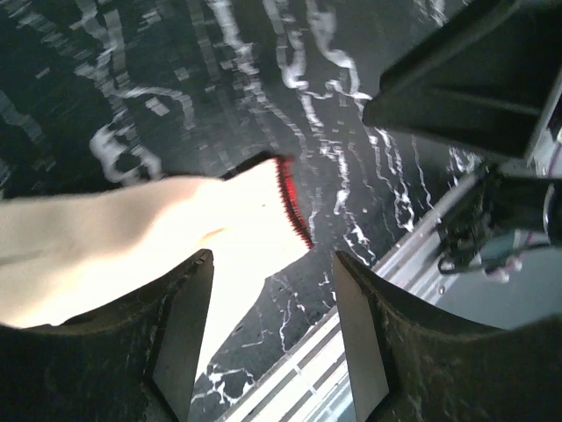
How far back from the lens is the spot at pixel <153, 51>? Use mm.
Looks like 189 mm.
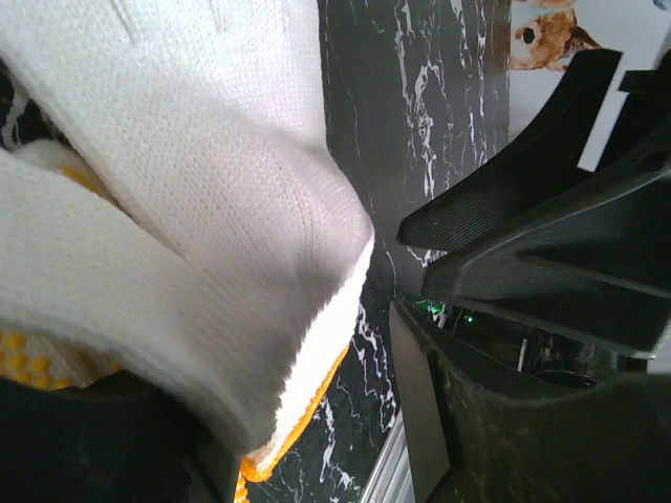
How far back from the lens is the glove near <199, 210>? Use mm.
Looks like 102 mm.
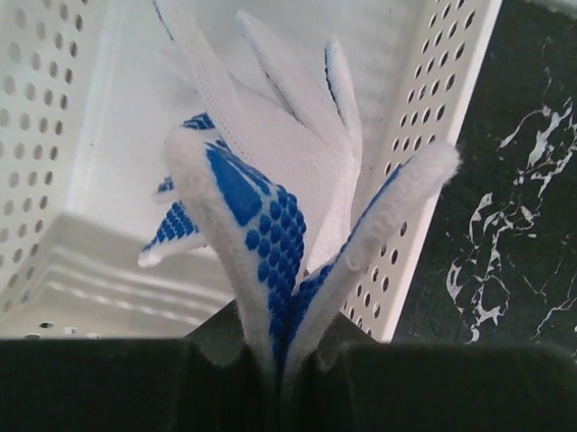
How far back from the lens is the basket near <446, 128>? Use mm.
Looks like 194 mm.
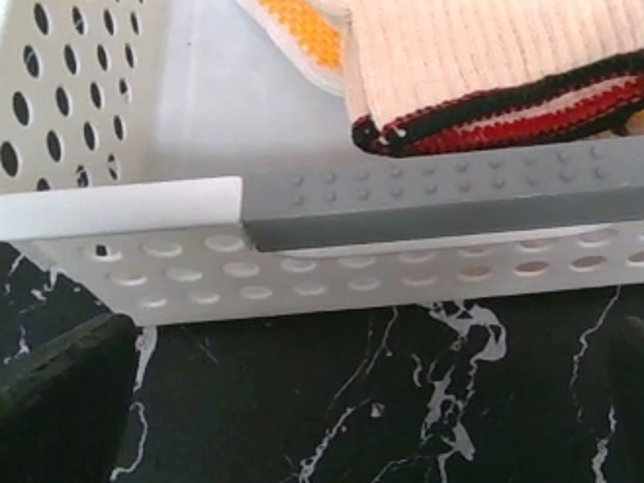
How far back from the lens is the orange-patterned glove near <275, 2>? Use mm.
Looks like 265 mm.
